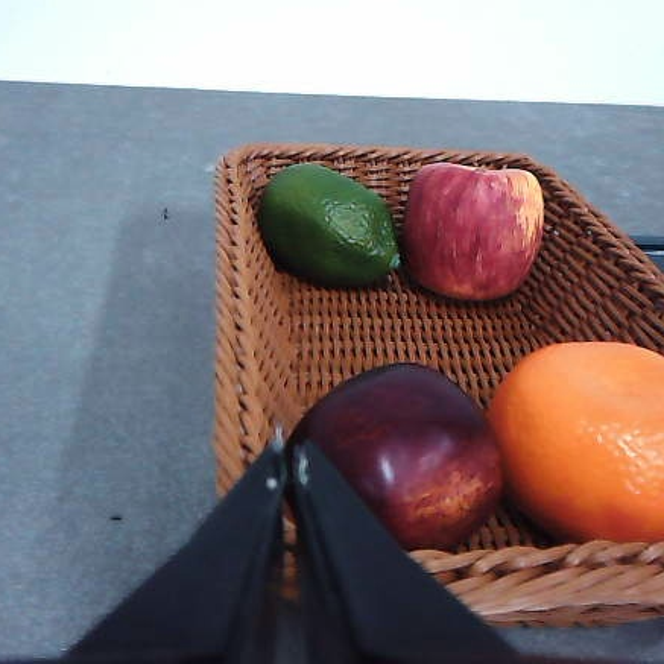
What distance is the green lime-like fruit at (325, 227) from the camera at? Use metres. approximately 0.349 metres
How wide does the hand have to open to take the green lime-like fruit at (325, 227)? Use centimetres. approximately 8.0 centimetres
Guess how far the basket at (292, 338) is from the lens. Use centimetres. approximately 33.4 centimetres
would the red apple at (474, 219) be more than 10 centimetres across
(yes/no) no
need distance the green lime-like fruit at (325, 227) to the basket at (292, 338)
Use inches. approximately 2.4 inches
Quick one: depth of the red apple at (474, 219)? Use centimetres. approximately 33.3 centimetres
